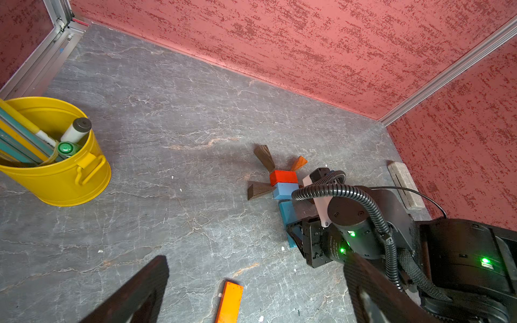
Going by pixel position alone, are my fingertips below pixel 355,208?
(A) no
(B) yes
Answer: (B) yes
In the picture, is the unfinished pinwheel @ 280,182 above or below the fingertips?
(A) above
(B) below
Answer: (A) above
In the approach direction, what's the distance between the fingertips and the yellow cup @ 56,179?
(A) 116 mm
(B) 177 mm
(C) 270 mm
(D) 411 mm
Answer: (A) 116 mm
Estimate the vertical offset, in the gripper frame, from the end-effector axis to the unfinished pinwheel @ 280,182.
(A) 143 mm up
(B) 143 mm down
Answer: (B) 143 mm down
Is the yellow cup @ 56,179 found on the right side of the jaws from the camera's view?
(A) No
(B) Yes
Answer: (A) No
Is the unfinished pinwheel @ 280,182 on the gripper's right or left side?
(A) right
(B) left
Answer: (A) right
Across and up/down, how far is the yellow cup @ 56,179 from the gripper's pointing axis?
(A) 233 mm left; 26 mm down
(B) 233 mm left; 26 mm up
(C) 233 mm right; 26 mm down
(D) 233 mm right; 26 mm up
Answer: (A) 233 mm left; 26 mm down
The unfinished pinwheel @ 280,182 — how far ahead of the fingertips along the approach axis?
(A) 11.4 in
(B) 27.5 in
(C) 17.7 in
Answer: (A) 11.4 in
